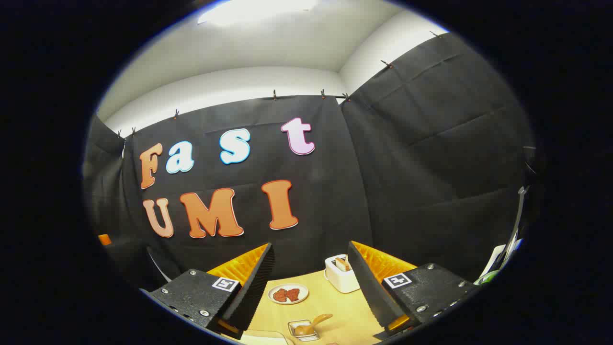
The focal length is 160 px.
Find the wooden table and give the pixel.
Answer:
[335, 306]

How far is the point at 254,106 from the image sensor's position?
0.907 m

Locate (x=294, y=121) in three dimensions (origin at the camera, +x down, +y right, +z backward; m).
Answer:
(-0.406, -0.087, -0.956)

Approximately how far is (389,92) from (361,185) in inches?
28.30

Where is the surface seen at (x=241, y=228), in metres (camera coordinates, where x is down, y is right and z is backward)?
(0.333, -0.366, -0.750)

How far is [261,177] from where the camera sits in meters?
0.835

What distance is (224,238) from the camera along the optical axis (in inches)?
28.06

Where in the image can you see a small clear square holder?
[307,337]

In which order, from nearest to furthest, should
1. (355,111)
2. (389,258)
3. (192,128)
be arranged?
(389,258) < (192,128) < (355,111)

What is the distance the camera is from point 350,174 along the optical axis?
968mm

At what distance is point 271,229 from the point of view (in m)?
0.793

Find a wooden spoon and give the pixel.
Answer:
(320,319)

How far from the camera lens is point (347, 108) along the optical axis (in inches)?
42.74

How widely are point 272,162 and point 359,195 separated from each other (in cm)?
59.9

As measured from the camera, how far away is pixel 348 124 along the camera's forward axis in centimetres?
109.6

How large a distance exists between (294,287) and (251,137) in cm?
100.5

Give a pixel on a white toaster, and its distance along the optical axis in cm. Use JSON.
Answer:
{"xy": [341, 275], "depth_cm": 47.2}

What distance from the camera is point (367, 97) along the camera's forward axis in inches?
34.69

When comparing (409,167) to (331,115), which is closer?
(409,167)

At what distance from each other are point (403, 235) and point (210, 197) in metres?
1.126

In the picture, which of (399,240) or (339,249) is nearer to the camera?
(399,240)
